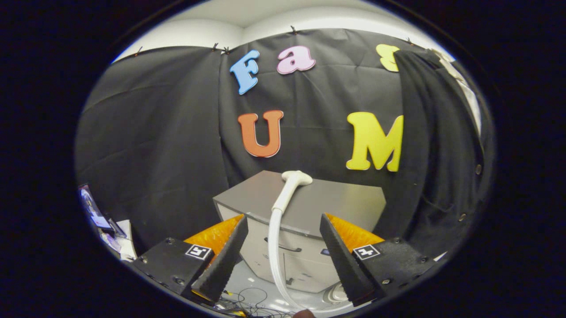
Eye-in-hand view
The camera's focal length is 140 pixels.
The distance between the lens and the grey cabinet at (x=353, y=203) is 0.343 m.
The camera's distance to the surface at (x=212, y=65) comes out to 0.669 m.
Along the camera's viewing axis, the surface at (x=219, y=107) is 0.820 m out.
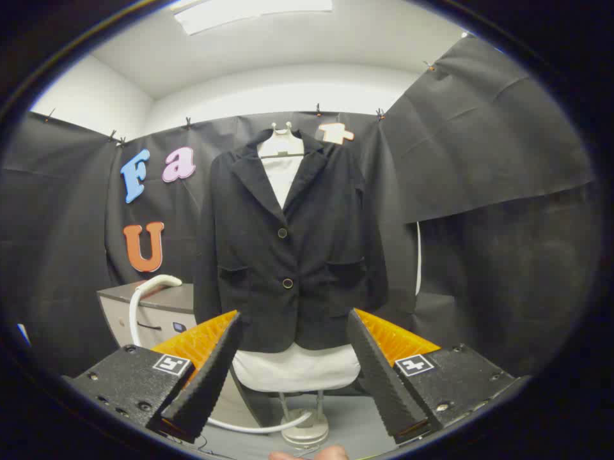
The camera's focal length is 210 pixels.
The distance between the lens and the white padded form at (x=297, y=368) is 0.385 m.
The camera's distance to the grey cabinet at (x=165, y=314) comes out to 0.413 m.
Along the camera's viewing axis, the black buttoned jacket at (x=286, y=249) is 0.448 m out.
